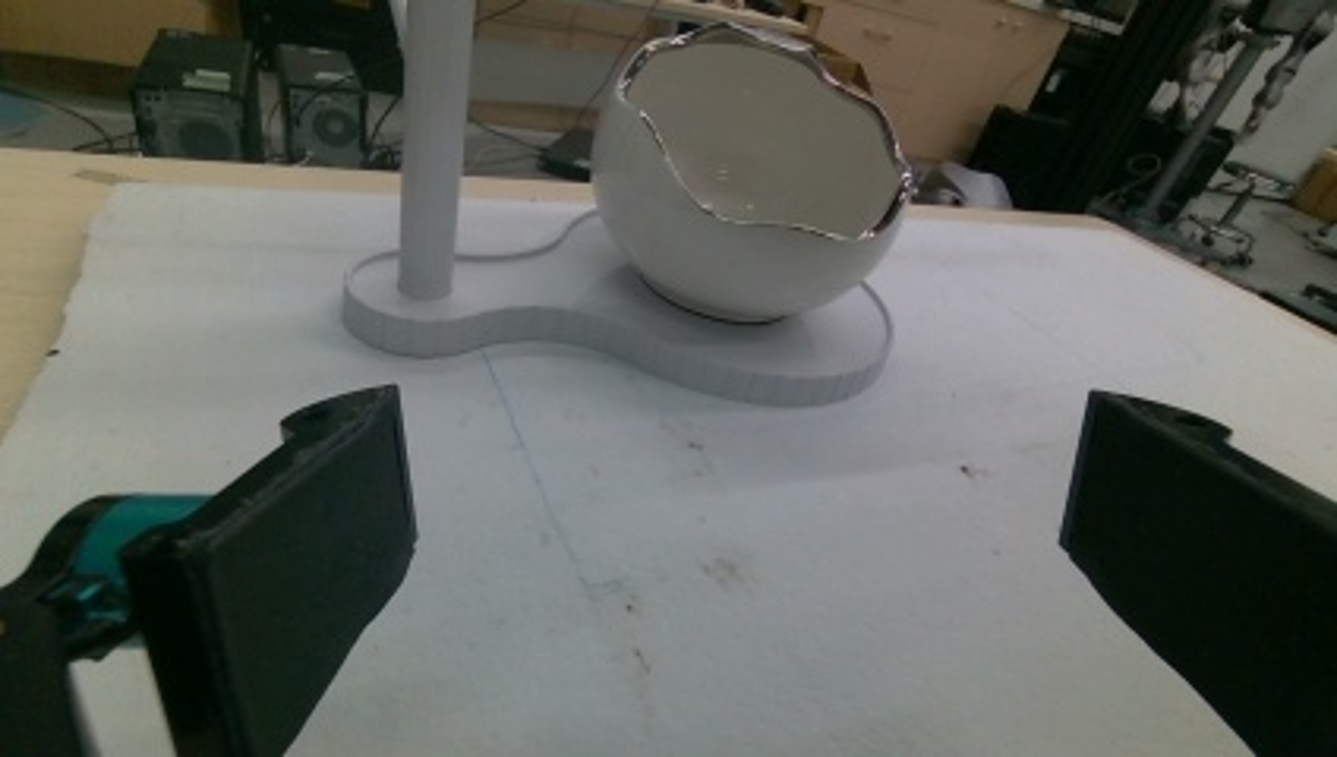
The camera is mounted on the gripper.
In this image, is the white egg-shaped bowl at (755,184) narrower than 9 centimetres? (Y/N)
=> N
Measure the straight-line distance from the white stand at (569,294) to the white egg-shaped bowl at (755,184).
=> ~11.7 centimetres
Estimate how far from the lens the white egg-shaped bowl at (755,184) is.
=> ~34.3 centimetres
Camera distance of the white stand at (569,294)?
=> ~29.1 centimetres
